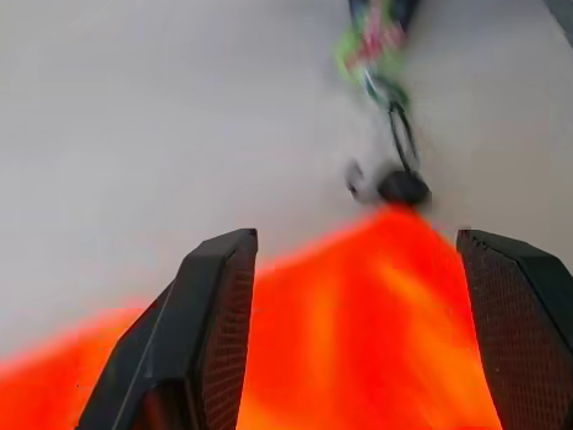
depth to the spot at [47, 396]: 17 cm.
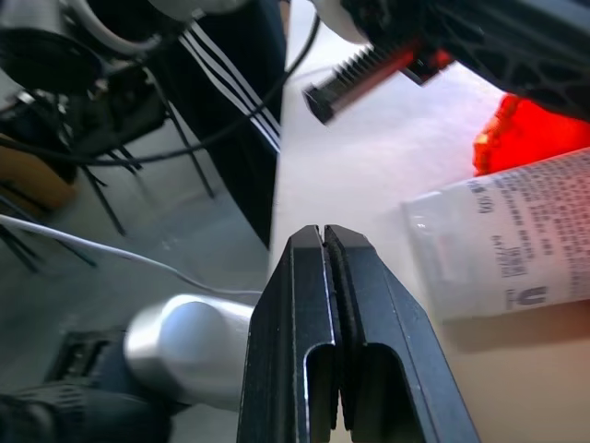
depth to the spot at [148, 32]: 24 cm.
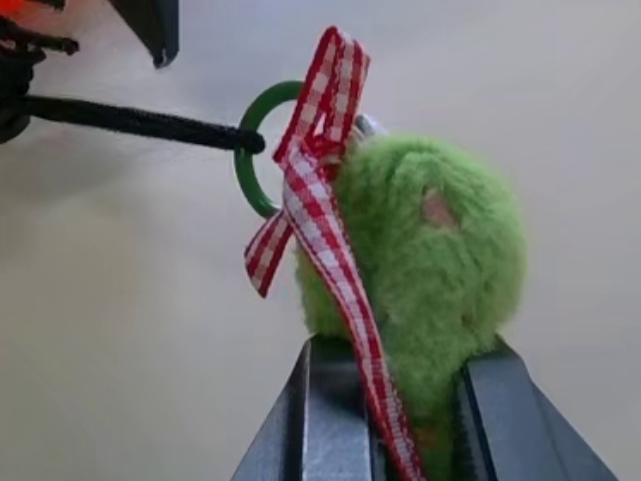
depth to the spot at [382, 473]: 7 cm.
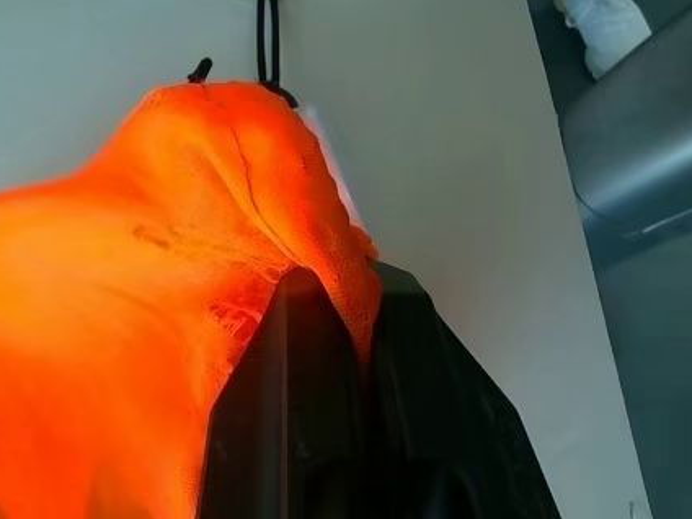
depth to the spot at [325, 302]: 8 cm.
